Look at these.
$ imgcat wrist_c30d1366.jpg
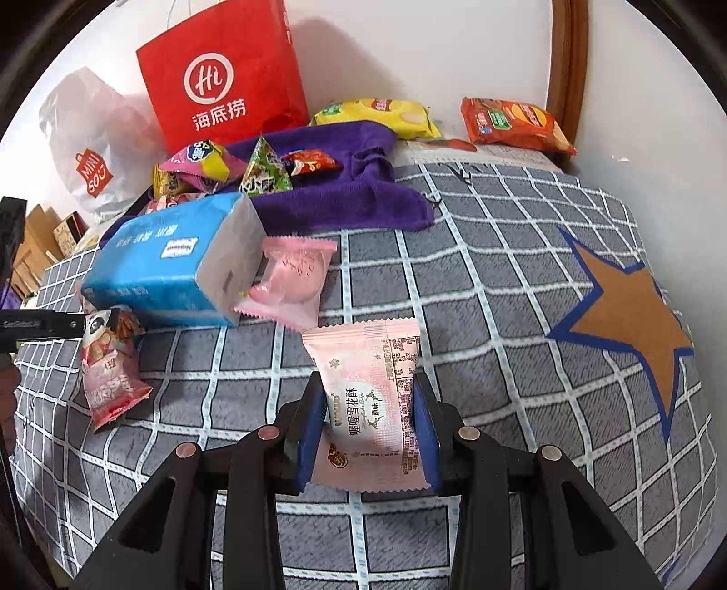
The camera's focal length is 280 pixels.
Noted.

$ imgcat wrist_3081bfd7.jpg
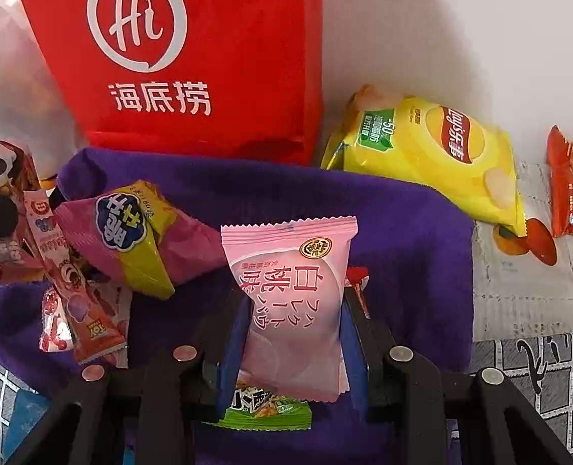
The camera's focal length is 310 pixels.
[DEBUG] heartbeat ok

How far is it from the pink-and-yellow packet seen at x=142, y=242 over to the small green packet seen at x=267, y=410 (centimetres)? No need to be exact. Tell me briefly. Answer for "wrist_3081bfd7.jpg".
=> Straight line: 12 centimeters.
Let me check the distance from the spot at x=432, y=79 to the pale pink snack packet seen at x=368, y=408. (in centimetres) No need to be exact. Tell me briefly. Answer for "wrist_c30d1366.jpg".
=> Around 51 centimeters.
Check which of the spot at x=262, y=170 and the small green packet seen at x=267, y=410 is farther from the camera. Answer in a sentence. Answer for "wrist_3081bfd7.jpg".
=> The spot at x=262, y=170 sits farther back.
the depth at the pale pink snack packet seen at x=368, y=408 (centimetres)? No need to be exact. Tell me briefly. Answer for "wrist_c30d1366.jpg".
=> 10 centimeters, roughly.
